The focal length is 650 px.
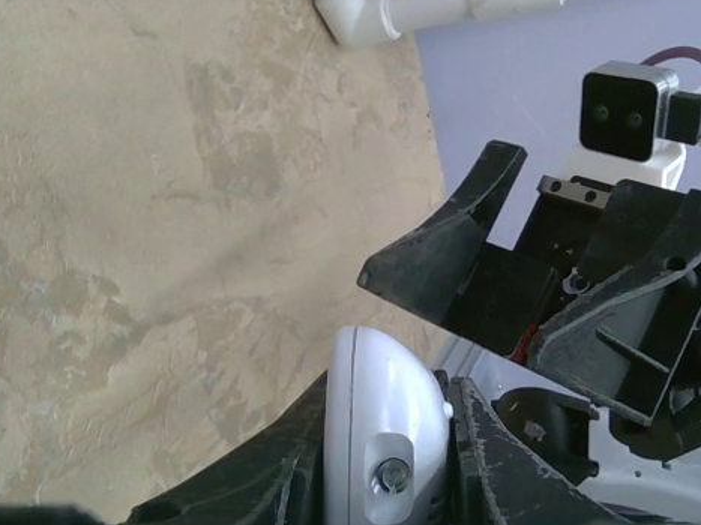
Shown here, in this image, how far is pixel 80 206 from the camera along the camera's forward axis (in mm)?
287

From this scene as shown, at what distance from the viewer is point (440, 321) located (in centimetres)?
30.9

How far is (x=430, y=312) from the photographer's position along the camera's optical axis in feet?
0.983

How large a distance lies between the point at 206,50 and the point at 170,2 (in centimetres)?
3.0

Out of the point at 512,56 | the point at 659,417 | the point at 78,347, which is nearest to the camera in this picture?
the point at 78,347

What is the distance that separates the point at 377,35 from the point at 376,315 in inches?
8.59

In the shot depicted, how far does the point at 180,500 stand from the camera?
80mm

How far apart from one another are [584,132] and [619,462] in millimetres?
278

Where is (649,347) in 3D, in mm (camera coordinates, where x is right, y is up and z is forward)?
(124, -35, 253)

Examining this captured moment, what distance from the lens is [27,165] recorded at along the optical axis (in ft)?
0.879

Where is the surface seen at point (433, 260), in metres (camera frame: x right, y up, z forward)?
(0.037, 0.001, 0.286)

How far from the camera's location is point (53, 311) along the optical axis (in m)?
0.270

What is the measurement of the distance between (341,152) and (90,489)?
0.307m

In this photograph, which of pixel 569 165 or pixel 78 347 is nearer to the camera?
pixel 78 347

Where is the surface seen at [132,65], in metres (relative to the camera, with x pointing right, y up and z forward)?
(-0.101, 0.093, 0.322)

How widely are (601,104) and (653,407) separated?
15.2 centimetres

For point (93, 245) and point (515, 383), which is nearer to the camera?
point (93, 245)

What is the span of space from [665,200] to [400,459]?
23.2cm

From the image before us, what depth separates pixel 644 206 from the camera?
0.914 feet

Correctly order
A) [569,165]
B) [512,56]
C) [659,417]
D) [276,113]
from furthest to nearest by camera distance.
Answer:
1. [512,56]
2. [276,113]
3. [659,417]
4. [569,165]

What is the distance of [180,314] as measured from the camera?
332 millimetres

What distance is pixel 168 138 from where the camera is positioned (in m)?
0.338

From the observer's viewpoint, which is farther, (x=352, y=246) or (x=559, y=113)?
(x=559, y=113)
